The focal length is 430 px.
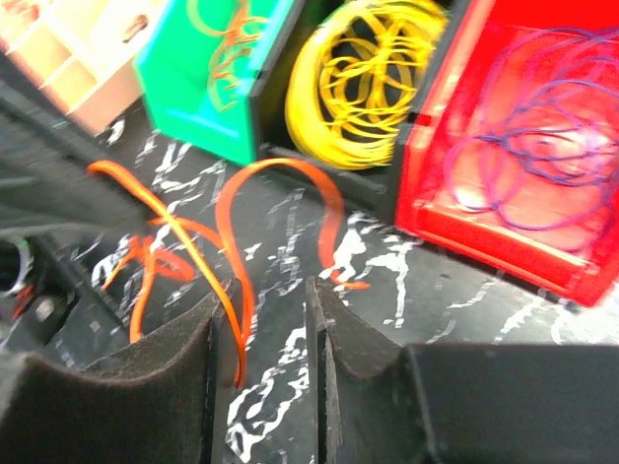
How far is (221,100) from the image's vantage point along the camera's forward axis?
400 millimetres

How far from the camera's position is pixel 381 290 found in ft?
1.023

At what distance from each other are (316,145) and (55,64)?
30.7 cm

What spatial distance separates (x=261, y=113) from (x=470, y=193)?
15.5cm

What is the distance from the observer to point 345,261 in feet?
1.072

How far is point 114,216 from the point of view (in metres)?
0.132

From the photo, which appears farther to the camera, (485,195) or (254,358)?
(254,358)

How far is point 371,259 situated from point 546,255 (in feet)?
0.387

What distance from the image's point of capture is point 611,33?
0.887ft

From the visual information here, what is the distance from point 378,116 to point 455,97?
0.273ft

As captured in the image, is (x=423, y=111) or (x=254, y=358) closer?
(x=423, y=111)

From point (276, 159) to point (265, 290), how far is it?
4.20 inches

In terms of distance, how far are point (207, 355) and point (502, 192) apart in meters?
0.249

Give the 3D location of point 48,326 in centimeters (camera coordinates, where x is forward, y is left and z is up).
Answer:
(43.5, 27.4, -10.0)

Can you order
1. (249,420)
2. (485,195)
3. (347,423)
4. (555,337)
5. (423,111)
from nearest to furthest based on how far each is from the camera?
(347,423) < (423,111) < (555,337) < (485,195) < (249,420)

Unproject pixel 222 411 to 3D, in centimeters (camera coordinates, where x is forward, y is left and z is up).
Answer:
(12.3, 2.6, -5.2)

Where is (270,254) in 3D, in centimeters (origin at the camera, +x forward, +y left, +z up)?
(35.3, 3.2, -1.9)

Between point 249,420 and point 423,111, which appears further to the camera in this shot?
point 249,420

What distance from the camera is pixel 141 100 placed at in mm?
450

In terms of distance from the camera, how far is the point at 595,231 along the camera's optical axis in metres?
0.265

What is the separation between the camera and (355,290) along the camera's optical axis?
320 mm

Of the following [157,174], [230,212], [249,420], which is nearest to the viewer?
[249,420]

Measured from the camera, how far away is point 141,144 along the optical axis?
1.433ft
